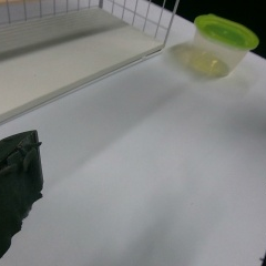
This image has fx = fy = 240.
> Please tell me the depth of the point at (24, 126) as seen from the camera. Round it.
0.24 meters.
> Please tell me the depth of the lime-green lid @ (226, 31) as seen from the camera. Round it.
0.38 meters.
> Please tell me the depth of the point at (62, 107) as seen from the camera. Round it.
0.27 meters.
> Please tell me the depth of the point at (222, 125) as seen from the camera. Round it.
0.30 meters.
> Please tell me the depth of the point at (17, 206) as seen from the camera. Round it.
0.07 meters.
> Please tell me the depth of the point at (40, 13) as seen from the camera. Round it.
0.38 meters.
